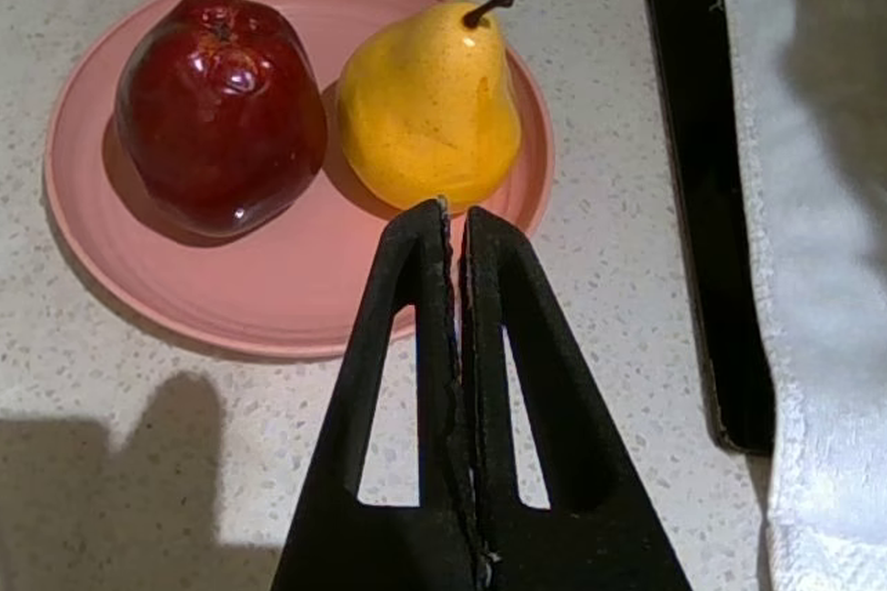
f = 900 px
> Suppose a camera move to centre the pink plate @ 252,294 is too large. Which side of centre will the pink plate @ 252,294 end up on, right or left?
right
> Scanning the photo from the right edge inward, does the yellow pear show up earlier than the red apple?
yes
> Turning the picture a quarter turn counterclockwise, is the yellow pear then below or above the red apple?
above
> In a list sorted by increasing x-coordinate, would an object exactly at the image centre come after or before the pink plate @ 252,294?
after
